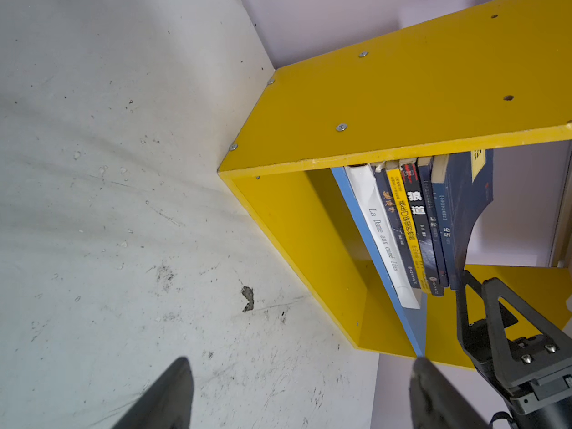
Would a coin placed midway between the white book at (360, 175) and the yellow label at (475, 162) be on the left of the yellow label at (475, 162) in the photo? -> yes
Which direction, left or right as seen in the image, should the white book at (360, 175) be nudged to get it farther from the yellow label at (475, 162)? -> left
